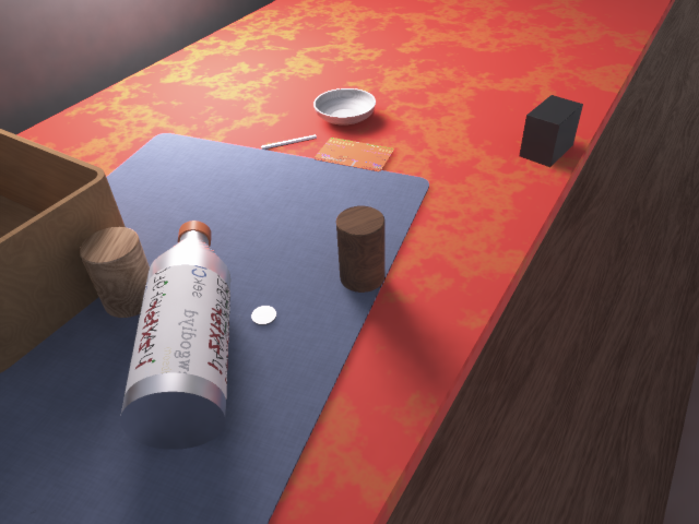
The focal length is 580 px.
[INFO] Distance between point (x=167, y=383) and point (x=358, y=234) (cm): 19.5
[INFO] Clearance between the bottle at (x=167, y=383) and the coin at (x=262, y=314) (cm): 2.4
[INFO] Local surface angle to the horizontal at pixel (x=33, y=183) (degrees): 90
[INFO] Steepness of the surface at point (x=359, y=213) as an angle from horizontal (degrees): 0
